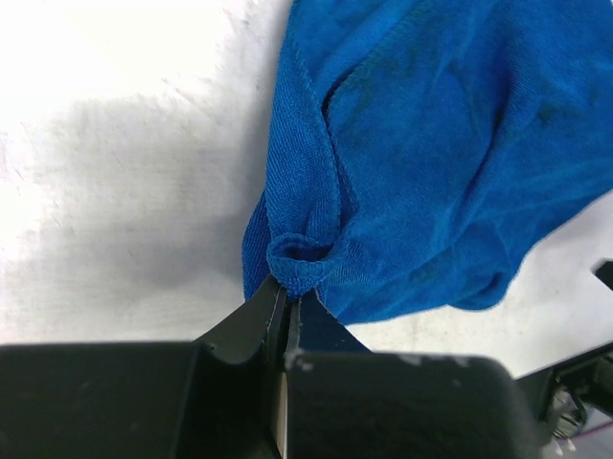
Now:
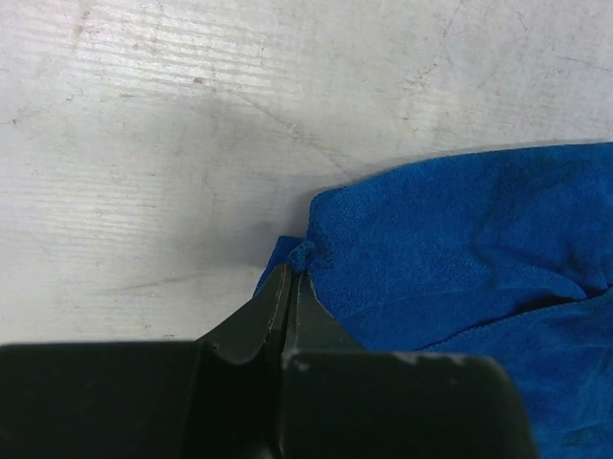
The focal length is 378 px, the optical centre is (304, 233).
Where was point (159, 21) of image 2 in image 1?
out of view
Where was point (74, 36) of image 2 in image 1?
out of view
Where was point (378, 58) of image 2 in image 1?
out of view
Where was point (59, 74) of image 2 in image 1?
out of view
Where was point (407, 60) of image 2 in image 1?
out of view
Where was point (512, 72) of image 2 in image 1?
out of view
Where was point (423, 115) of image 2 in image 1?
[267, 14]
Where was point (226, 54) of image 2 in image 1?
out of view
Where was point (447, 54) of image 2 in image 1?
out of view
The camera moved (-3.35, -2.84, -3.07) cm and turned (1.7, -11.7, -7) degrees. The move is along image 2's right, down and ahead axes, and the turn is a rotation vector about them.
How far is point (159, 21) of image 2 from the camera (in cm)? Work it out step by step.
Same point in image 1: out of view, so can't triangulate
Depth ≈ 15.3 cm
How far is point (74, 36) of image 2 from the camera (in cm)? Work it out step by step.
Same point in image 1: out of view, so can't triangulate
Depth ≈ 14.7 cm
